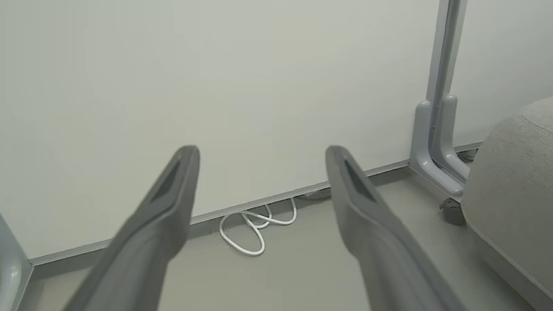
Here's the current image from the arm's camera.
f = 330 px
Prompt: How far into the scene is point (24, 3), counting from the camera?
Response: about 46.9 cm

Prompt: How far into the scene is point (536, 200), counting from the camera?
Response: about 47.2 cm

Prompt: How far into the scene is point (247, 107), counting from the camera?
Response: about 66.5 cm

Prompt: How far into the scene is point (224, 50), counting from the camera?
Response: about 59.4 cm

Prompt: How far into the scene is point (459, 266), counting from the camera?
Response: about 68.2 cm

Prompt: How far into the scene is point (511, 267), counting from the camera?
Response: about 54.9 cm

